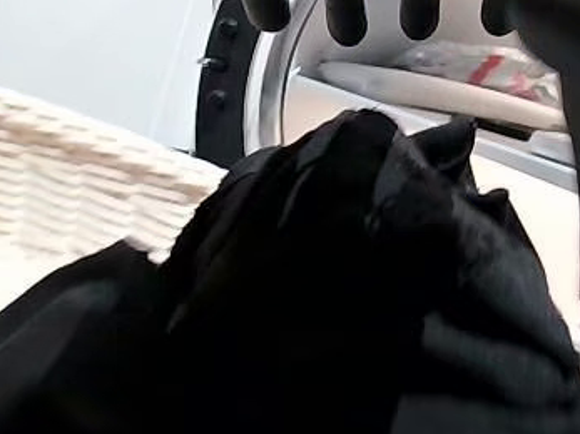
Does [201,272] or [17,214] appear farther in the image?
[17,214]

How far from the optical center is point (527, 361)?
0.296 feet

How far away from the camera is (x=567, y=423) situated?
88 millimetres

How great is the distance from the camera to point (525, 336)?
9.2 cm

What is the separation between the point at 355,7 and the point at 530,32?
123mm

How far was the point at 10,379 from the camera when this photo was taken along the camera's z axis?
0.286 feet

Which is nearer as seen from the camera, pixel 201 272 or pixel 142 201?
pixel 201 272

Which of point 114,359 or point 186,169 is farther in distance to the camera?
point 186,169

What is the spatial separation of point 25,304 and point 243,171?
5.0cm

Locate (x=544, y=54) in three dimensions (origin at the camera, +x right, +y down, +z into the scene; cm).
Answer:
(3.0, -1.9, 5.8)

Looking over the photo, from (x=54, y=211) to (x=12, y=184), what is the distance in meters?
0.023

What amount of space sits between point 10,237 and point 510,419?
0.908 ft

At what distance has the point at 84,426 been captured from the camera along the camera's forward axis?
0.084 metres

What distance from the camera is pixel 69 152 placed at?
0.894 ft

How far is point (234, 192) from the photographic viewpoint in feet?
0.375

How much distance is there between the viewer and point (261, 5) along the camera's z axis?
6.35 inches

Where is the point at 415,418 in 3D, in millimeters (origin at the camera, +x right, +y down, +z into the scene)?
(21, 34, 89)

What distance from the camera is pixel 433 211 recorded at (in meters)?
0.098

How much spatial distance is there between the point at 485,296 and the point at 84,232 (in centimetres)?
24.2

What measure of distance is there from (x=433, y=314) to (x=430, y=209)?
0.020m

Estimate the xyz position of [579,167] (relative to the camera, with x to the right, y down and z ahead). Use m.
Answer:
(0.039, -0.006, 0.066)
